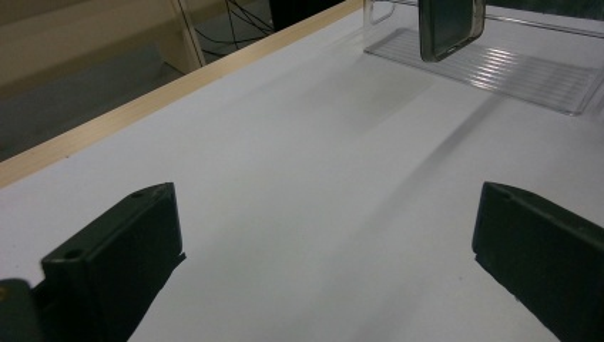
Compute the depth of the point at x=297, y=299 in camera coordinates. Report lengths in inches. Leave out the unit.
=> 7.7
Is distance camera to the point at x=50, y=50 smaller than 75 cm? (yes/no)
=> no
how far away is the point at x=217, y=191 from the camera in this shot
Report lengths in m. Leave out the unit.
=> 0.271
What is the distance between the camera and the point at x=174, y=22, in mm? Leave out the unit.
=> 1512
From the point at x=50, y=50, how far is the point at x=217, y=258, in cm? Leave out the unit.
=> 151.4
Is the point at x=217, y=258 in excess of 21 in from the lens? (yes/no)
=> no
